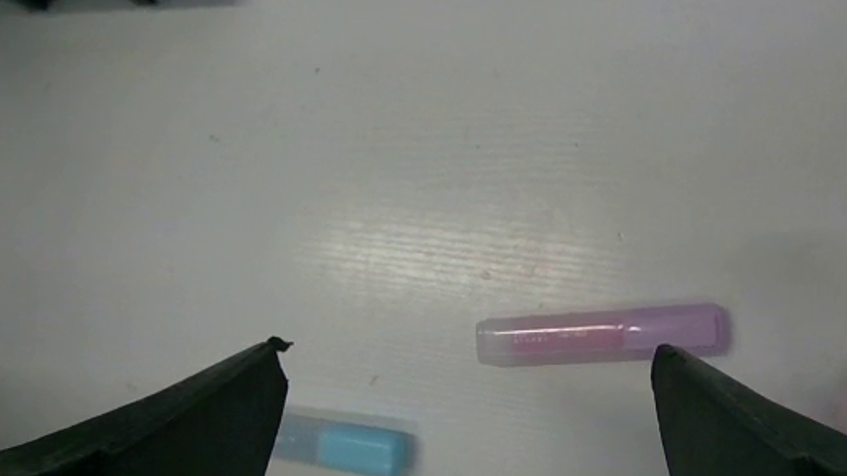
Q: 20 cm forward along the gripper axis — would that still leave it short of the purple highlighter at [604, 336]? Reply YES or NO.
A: NO
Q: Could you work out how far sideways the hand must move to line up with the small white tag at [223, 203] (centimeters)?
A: Not in the image
